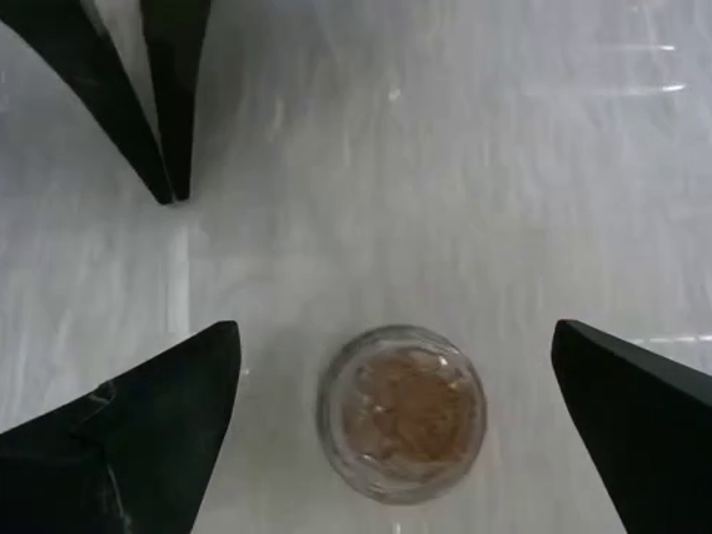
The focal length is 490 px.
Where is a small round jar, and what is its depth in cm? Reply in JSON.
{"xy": [401, 411], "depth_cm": 16.0}
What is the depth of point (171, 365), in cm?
8.1
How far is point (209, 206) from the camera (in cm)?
17.1
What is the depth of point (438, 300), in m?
0.170
